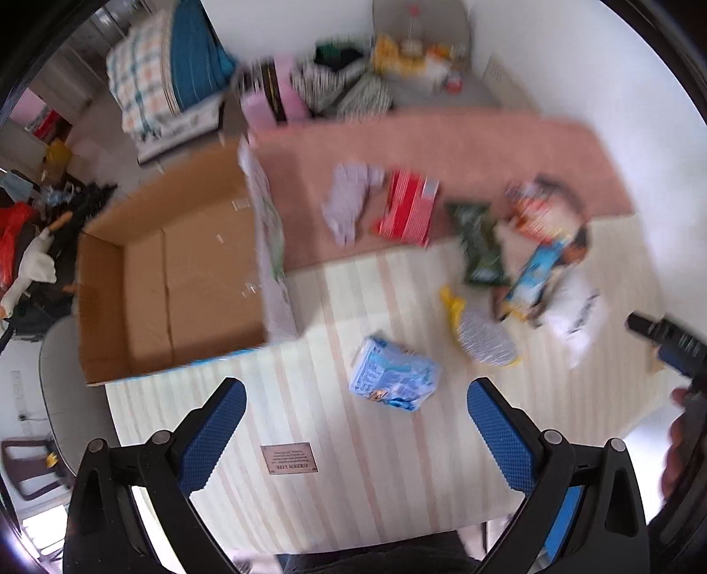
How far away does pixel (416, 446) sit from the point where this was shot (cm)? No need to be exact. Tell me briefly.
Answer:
Roughly 26 centimetres.
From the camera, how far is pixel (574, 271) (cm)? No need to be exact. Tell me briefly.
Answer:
Looks like 28 centimetres.
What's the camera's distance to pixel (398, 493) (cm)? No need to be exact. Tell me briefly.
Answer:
Looks like 26 centimetres.
